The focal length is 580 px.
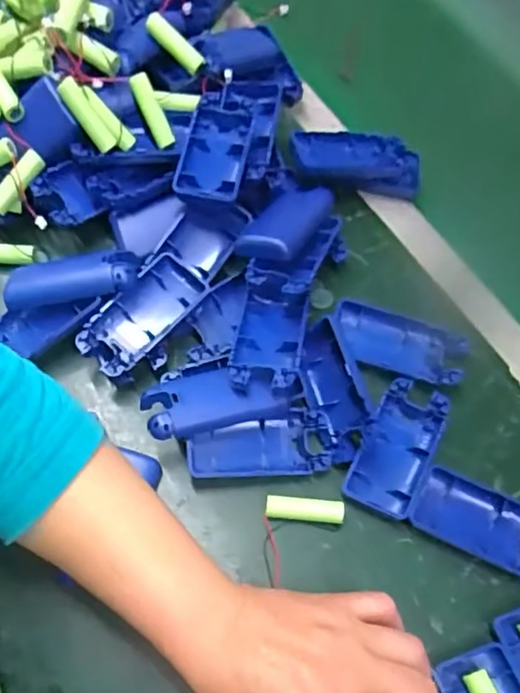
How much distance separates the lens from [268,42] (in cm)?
56.7

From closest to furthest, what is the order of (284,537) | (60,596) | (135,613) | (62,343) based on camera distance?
(135,613), (60,596), (284,537), (62,343)

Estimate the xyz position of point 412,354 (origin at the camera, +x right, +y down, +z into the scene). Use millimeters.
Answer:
(108, 12, 435)

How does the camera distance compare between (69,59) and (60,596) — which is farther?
(69,59)

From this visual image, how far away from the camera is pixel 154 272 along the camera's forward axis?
423 mm

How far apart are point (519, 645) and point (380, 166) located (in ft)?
1.20

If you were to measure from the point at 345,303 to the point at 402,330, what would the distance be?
1.80 inches

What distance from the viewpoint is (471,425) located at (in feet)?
1.36

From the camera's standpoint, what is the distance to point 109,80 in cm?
46.5

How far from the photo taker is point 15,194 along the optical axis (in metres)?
0.44

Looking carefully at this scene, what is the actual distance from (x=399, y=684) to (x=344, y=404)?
189mm

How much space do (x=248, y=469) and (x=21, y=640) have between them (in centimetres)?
17.7

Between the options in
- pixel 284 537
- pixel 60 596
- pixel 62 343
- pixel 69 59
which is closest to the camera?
pixel 60 596

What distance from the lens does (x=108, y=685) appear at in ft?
1.00

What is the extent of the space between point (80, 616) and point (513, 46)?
0.64 meters

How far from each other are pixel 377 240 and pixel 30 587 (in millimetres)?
369

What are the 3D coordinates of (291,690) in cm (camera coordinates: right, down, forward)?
(1.5, 16.4, 24.7)

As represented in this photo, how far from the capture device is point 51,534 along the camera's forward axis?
276mm

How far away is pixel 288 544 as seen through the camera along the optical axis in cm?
35.8

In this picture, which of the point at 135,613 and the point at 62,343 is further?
the point at 62,343

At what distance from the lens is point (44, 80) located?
0.44m

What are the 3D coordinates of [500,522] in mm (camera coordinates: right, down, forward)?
(156, 119, 375)

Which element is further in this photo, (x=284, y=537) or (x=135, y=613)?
(x=284, y=537)
